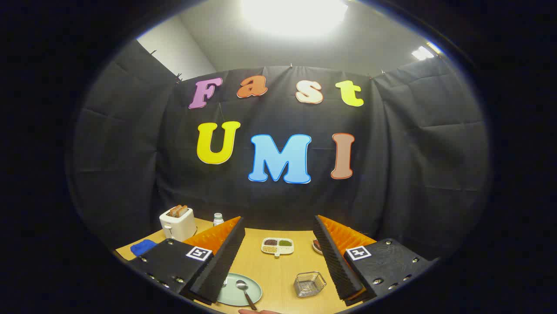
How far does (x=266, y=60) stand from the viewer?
139.4cm

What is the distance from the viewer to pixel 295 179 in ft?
2.48

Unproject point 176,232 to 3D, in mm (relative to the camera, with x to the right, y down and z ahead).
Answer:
(-458, 343, 413)

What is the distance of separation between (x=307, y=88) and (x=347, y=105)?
0.30 m

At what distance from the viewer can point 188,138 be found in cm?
82.0

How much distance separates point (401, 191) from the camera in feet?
1.99

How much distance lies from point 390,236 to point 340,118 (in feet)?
2.97

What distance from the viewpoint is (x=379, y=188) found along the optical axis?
2.350 ft

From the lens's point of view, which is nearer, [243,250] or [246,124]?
[243,250]

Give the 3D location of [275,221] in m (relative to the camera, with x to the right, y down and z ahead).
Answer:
(-0.041, 0.386, 0.758)

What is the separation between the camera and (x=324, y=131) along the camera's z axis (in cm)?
78.3

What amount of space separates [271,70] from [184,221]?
1226 mm

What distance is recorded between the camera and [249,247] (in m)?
0.56

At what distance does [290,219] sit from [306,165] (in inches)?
14.18

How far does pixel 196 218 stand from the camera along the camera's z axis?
0.78 metres

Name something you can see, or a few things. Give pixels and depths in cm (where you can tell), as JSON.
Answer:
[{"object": "small white bottle", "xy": [218, 218], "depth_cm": 54.9}, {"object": "round pale green plate", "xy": [234, 295]}, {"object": "light wooden table", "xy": [278, 270]}, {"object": "small square wire cutlery holder", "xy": [309, 284]}, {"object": "blue cloth", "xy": [142, 247]}]

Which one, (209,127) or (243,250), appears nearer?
(243,250)

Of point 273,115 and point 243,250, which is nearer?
point 243,250
